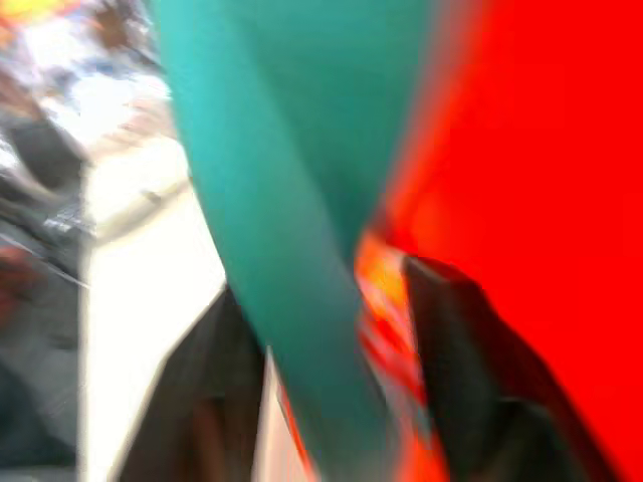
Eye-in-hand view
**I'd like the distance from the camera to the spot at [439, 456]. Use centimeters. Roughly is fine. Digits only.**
7

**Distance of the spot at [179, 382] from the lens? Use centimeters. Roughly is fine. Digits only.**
6

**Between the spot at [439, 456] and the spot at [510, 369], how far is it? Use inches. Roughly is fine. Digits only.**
1

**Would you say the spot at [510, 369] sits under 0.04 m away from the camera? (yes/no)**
no

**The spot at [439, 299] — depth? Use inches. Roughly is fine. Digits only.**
3

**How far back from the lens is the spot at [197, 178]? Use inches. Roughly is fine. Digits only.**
3

